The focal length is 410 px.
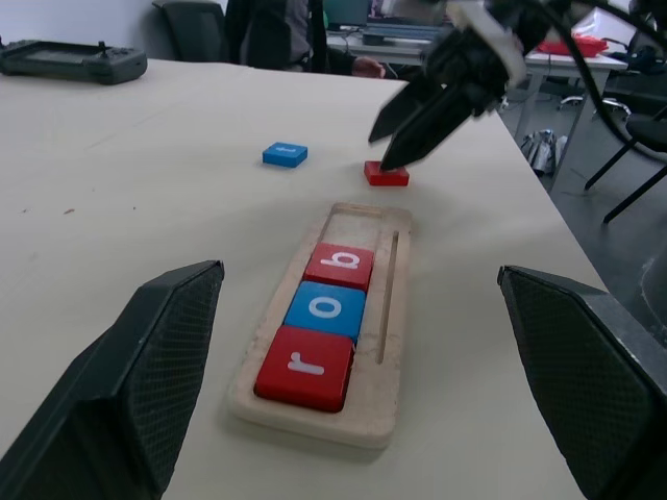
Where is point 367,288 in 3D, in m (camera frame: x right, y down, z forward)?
(0.017, 0.018, 0.209)

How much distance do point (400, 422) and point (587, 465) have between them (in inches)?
3.61

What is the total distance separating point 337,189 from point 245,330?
0.544 feet

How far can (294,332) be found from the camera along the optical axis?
6.77 inches

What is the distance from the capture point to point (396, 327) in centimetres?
18.8

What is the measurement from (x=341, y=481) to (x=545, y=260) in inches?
7.47

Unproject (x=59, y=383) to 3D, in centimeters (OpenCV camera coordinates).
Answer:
(-3.9, 1.9, 5.8)

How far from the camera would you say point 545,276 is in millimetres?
89

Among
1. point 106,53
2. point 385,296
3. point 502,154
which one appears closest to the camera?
point 385,296

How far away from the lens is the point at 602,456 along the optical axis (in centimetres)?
6.5

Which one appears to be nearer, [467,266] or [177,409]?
[177,409]

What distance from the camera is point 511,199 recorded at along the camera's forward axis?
1.057 feet

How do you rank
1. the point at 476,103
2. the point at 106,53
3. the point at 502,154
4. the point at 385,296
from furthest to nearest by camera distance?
1. the point at 106,53
2. the point at 502,154
3. the point at 476,103
4. the point at 385,296

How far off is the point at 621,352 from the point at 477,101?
0.243 metres

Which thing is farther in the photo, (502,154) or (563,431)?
(502,154)

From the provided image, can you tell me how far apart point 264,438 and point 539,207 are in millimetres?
269

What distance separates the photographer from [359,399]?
0.153 meters

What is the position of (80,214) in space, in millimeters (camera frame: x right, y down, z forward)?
(-170, -26, 273)

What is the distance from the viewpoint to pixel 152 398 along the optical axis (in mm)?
64

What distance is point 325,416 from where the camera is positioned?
5.78 inches

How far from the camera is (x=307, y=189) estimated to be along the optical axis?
12.68 inches

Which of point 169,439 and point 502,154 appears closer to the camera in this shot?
point 169,439

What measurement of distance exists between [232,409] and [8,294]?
0.141 metres
